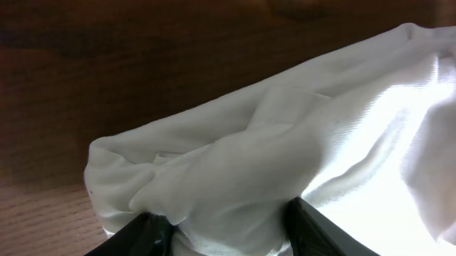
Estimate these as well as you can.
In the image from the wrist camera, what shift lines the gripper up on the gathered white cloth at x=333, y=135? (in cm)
right: 4.1 centimeters, then up: 3.1 centimeters
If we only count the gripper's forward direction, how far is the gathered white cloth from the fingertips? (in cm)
0.8 centimeters
